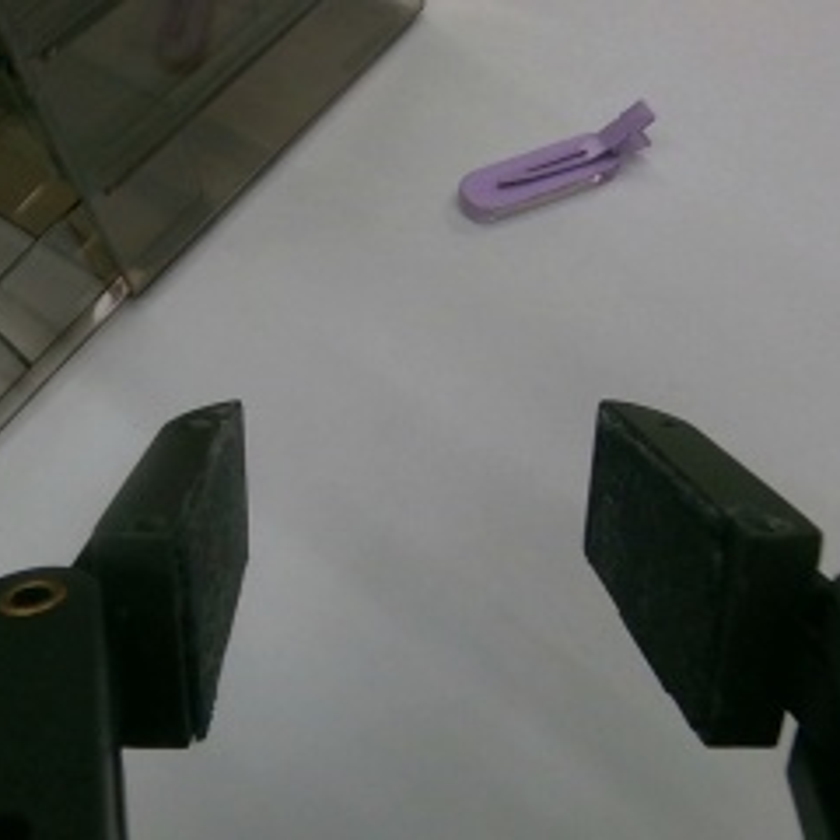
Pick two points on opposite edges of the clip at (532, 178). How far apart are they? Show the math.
True span ~ 5.2 cm
Endpoints: (462, 209), (643, 132)
Apparent span = sqrt((643 - 462)**2 + (209 - 132)**2) = 197 px
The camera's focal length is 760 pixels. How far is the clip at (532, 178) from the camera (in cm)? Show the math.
Depth = focal length * true span / apparent span = 760 * 5.2 / 197 = 20.1 cm
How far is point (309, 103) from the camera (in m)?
0.21
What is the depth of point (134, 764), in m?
0.15
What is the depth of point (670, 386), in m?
0.18
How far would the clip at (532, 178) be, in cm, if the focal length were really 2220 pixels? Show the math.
Depth = focal length * true span / apparent span = 2220 * 5.2 / 197 = 58.6 cm
